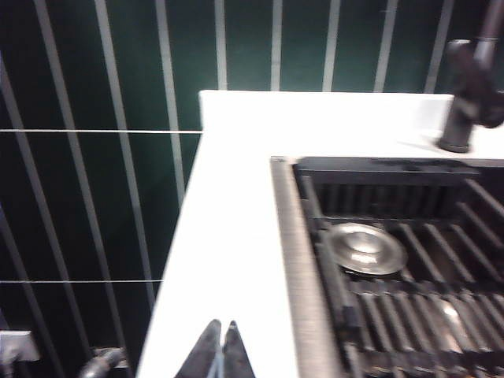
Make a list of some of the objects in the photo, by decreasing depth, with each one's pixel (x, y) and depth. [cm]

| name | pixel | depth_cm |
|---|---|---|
| black faucet | [476, 100] | 41.0 |
| round metal lid | [367, 249] | 37.6 |

